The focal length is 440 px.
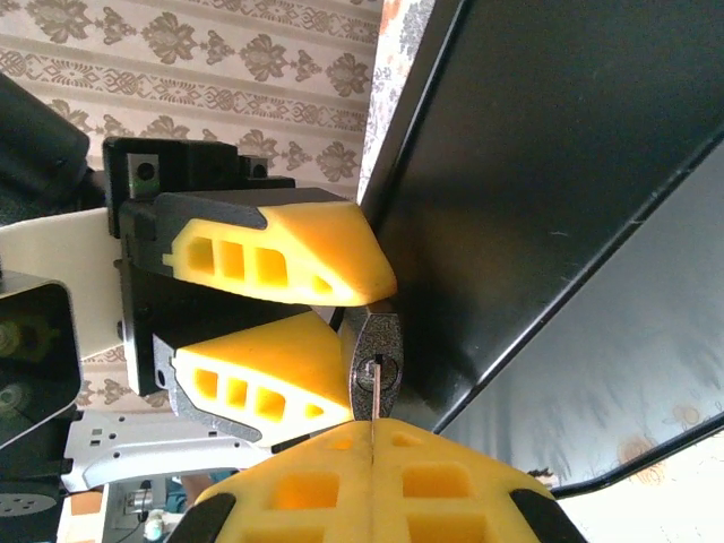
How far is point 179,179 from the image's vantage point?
160mm

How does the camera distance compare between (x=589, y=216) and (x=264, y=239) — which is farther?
(x=264, y=239)

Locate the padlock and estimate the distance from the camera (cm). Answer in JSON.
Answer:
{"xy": [378, 356], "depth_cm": 11.0}

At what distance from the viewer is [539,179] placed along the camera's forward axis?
0.086 meters

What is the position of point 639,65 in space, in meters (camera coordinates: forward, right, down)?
(0.066, 0.042, -0.031)

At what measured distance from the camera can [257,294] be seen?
124mm

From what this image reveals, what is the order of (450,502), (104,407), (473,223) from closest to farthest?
(450,502)
(473,223)
(104,407)

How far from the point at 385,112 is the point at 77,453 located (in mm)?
527

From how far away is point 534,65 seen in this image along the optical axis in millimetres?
85

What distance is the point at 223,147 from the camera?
165 millimetres

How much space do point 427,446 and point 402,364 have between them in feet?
0.121

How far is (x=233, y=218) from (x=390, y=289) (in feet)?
0.154

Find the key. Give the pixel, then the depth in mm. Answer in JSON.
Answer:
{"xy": [377, 390], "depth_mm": 110}

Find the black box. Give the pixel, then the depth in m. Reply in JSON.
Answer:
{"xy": [567, 170], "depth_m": 0.080}

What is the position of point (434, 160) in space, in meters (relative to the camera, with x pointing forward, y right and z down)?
(0.118, 0.019, -0.030)

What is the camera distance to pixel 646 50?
0.215 feet

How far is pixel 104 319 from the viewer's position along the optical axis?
15.9 centimetres

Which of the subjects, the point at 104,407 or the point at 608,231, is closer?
the point at 608,231

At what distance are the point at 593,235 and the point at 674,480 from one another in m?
0.222

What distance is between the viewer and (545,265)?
87mm
